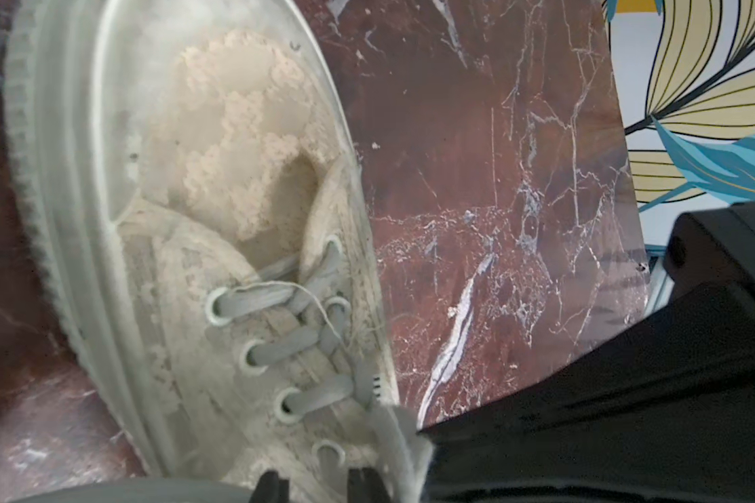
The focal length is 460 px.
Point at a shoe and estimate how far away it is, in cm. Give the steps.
Position in the image: (185, 167)
Endpoints: (55, 306), (370, 234)
Size in pixels = sqrt((370 - 55)^2 + (306 - 234)^2) = 323 px
True size: about 9.1 cm
Depth = focal length * true size / size in pixels = 460 * 9.1 / 323 = 13.0 cm
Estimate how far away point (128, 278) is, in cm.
9.9
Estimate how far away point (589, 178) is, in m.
0.406
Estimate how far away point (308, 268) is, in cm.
12.7
